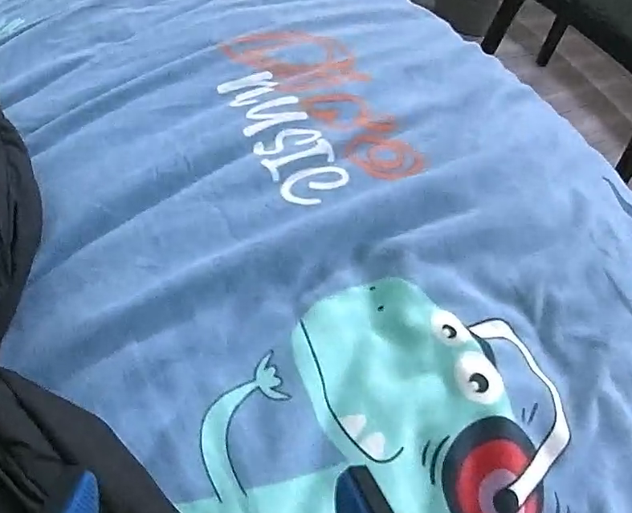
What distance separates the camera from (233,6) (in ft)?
1.462

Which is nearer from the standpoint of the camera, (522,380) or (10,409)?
(10,409)

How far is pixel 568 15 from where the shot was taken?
804 millimetres

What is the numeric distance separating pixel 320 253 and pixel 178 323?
93 mm

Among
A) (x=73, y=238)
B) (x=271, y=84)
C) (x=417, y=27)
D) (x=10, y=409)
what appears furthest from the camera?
(x=417, y=27)

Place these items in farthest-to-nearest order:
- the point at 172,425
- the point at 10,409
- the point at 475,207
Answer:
1. the point at 475,207
2. the point at 172,425
3. the point at 10,409

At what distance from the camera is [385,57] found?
0.416m

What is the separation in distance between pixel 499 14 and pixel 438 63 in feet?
2.390

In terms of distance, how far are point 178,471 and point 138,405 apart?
0.138 feet

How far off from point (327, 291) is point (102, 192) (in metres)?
0.161

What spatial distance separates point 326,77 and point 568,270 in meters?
0.233

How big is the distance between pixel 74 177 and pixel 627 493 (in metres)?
0.415

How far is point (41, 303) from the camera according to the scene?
0.843 ft

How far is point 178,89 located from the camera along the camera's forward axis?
1.202ft

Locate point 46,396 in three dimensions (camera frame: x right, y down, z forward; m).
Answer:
(-0.127, 0.064, 0.201)

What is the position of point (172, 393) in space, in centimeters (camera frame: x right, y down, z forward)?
(-7.4, 7.1, 24.0)

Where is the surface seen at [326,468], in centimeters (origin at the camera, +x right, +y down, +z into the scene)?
(0.8, 10.4, 22.9)

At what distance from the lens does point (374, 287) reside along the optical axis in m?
0.287

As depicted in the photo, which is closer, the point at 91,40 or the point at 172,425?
the point at 172,425

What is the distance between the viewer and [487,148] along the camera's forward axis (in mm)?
359

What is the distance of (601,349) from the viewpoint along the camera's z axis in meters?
0.277

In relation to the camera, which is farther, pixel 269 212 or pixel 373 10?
pixel 373 10

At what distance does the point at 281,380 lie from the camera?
0.252 meters
